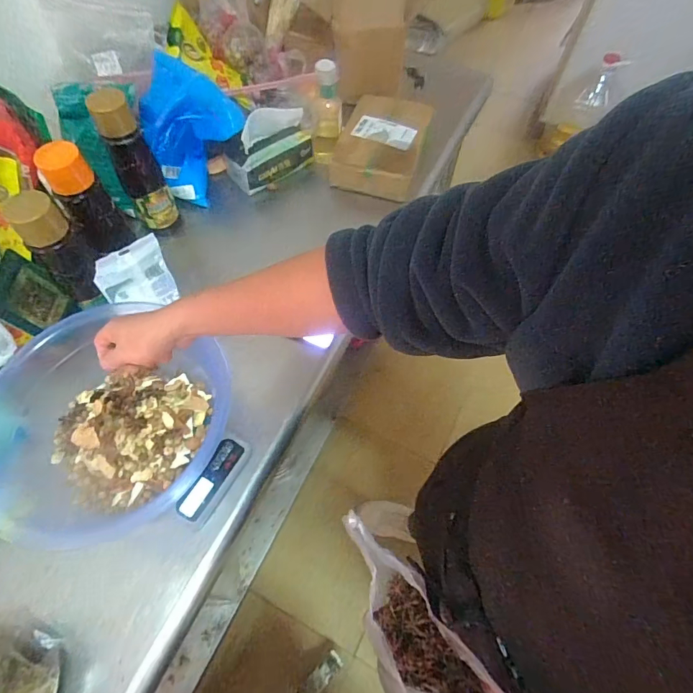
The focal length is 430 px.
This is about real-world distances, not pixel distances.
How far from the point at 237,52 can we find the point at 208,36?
0.060 meters

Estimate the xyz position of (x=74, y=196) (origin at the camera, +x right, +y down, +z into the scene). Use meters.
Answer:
(-0.379, -0.209, 0.604)

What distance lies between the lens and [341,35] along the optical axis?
0.848 metres

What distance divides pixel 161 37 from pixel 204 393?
0.817 m

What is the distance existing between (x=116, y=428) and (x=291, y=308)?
1.050ft

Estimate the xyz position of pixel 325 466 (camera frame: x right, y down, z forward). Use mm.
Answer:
(-64, 363, 1318)

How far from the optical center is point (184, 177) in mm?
825

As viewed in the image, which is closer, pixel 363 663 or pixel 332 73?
pixel 332 73

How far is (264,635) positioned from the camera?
110.0cm

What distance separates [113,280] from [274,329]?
0.332m

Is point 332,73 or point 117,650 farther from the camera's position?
point 332,73

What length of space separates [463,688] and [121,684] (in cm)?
39.4

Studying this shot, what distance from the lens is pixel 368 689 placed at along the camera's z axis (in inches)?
42.06

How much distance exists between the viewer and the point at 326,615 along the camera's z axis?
1161 mm

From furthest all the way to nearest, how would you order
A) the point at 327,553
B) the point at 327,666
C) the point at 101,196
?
the point at 327,553
the point at 327,666
the point at 101,196

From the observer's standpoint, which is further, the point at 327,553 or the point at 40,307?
the point at 327,553

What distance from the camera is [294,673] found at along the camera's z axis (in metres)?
1.050

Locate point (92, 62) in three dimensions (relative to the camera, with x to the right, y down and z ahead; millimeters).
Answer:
(-457, -510, 781)

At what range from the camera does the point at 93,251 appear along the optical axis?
64.4 cm

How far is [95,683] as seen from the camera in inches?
19.99

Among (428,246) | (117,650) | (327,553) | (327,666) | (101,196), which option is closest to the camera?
(428,246)

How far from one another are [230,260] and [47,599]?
2.026 feet

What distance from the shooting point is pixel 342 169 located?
0.830 metres
